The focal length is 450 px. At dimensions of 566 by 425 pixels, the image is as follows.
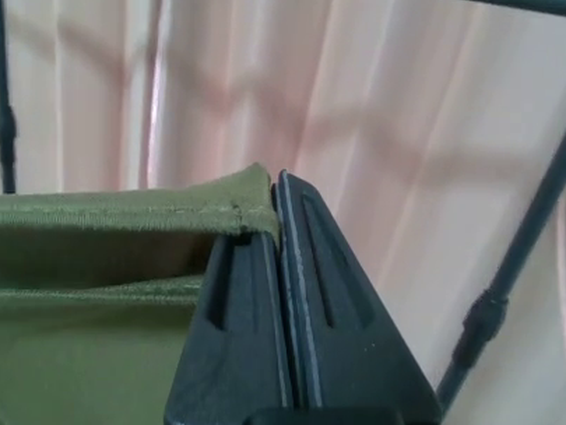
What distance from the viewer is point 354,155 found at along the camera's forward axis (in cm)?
75.4

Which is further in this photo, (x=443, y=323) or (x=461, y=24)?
(x=443, y=323)

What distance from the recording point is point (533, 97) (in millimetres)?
659

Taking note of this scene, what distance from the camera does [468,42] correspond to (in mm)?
635

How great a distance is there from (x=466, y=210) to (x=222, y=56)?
468 mm

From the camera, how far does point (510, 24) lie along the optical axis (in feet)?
2.02

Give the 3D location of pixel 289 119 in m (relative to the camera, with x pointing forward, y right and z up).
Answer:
(0.740, 0.009, 0.152)

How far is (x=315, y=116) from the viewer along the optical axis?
740 millimetres

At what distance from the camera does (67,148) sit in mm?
832

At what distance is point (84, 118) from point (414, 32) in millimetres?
578

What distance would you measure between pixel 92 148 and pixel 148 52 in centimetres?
23.0

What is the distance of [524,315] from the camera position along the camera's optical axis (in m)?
0.84

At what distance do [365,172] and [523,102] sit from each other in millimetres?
242

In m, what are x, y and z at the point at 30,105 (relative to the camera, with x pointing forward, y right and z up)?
(0.856, -0.511, 0.216)

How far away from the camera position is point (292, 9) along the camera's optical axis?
2.151 feet

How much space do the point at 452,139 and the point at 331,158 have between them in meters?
0.19

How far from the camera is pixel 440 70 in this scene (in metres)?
0.66

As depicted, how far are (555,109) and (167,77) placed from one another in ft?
1.91

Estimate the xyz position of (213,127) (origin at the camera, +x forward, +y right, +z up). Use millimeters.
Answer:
(797, -127, 152)

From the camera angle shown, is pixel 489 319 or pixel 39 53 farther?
pixel 39 53

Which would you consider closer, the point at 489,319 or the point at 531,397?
the point at 489,319
